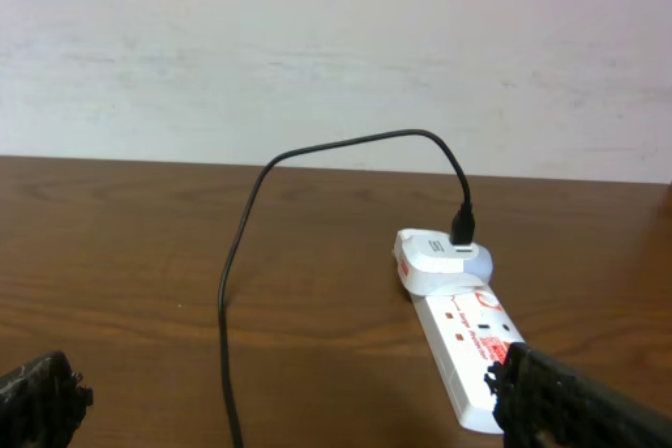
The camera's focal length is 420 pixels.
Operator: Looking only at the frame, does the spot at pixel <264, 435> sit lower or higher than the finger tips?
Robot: lower
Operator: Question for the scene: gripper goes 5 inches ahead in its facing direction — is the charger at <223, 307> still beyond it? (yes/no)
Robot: yes
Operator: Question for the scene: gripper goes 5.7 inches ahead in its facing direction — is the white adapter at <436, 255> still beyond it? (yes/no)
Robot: yes
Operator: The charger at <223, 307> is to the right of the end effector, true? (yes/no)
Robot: no
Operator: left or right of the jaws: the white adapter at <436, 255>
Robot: right
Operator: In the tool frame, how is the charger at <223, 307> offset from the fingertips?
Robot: left 1.9 inches, down 5.3 inches, forward 8.9 inches
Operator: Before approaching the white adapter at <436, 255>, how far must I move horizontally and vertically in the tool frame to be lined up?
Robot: right 4.8 inches, down 3.2 inches
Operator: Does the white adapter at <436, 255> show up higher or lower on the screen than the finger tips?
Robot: higher
